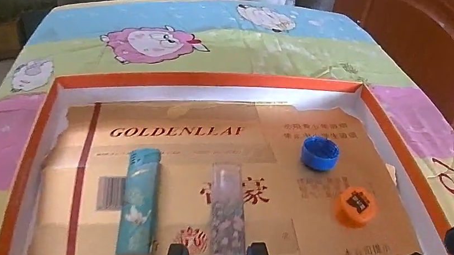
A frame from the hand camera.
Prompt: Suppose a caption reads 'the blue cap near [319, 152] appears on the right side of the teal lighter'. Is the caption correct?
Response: yes

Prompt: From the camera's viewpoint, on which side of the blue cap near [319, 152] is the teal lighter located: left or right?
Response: left

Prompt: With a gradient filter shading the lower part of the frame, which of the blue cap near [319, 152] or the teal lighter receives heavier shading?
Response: the teal lighter

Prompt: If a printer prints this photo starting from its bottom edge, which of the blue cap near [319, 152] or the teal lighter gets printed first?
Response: the teal lighter

